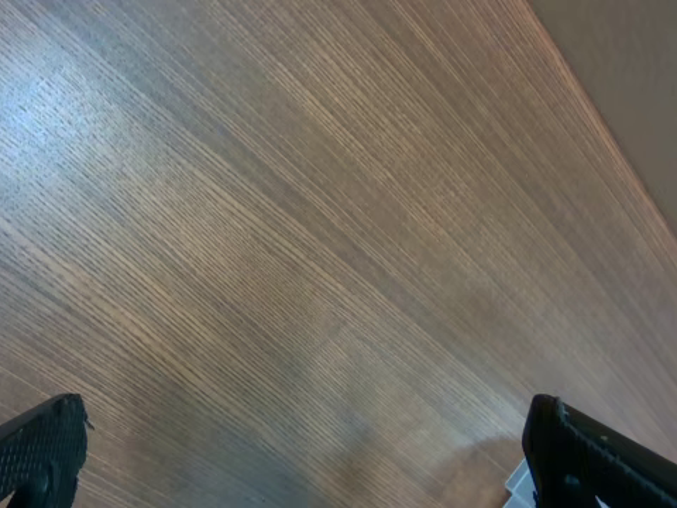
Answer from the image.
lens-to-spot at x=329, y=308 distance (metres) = 0.311
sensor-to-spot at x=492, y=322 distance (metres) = 0.367
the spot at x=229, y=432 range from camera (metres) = 0.289
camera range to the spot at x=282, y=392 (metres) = 0.302
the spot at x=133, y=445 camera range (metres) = 0.266
